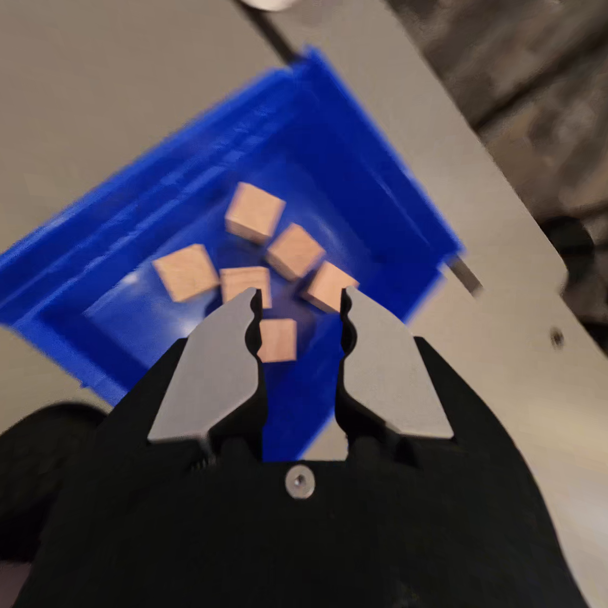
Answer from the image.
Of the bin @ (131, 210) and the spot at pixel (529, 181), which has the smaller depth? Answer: bin @ (131, 210)
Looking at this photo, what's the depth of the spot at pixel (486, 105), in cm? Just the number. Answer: 136.8
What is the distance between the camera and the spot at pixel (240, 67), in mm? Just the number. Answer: 278
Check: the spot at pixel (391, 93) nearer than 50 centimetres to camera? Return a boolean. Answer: True
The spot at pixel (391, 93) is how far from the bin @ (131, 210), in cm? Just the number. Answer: 35.1
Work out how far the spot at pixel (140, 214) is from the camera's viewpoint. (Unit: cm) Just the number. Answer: 19.0
